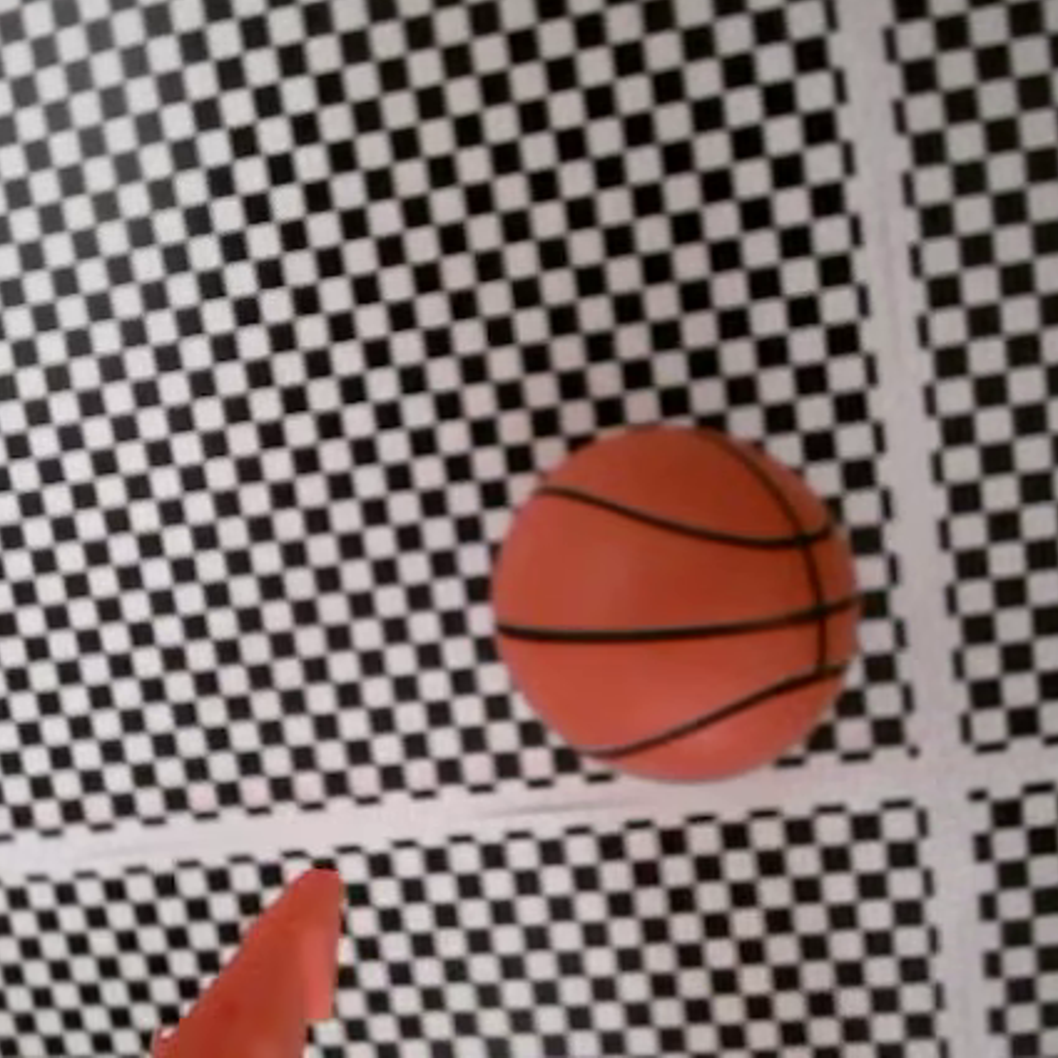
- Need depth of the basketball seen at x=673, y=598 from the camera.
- 13.0cm, roughly.
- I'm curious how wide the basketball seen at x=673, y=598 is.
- About 5.8cm.
